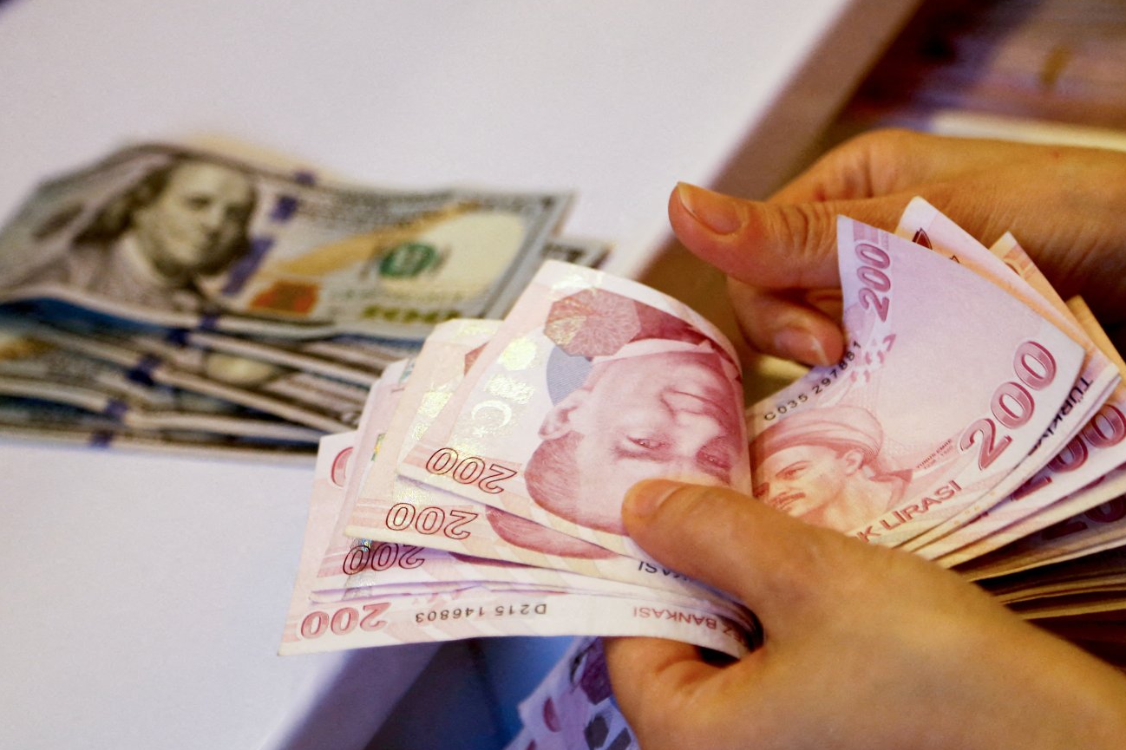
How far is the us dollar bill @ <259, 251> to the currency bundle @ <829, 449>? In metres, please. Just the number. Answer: 0.195
